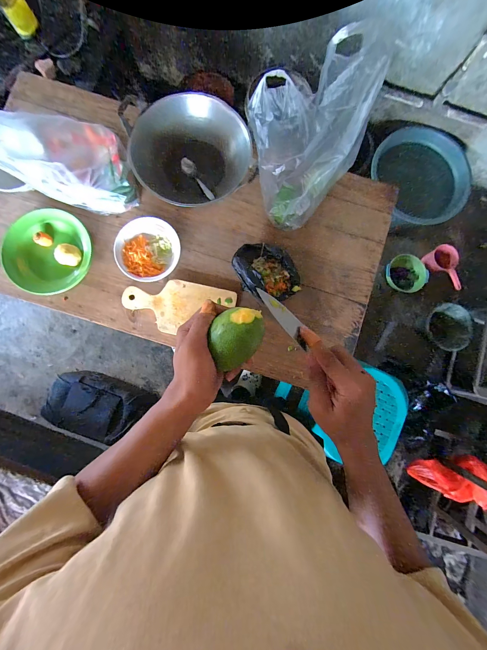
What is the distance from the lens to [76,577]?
6.44 inches

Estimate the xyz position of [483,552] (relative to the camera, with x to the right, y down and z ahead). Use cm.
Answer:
(107.4, 101.7, 117.7)

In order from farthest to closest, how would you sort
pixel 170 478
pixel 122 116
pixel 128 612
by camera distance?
pixel 122 116
pixel 170 478
pixel 128 612

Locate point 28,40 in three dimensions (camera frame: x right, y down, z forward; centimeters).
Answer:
(-85.6, -113.1, 104.7)

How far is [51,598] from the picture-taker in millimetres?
154

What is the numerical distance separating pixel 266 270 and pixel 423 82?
127.0cm

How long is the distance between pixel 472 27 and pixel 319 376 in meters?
1.514

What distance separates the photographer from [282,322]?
12.28 inches

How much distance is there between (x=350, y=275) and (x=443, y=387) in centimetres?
94.0

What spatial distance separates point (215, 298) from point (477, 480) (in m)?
1.480

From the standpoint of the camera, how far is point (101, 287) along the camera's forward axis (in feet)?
2.264

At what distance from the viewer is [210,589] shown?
6.13 inches

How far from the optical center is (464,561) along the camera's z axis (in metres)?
1.311

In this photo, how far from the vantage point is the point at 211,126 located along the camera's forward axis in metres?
0.650

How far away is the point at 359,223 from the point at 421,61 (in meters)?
0.971

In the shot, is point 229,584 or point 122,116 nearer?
point 229,584

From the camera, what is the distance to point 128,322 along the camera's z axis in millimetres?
678

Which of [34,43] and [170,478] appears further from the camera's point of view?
[34,43]

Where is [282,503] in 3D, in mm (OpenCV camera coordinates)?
(35, 159, 233)

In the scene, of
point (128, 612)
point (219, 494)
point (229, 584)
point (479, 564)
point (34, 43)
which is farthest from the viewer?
point (479, 564)

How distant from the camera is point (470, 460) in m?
1.231

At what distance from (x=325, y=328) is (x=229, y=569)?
586mm
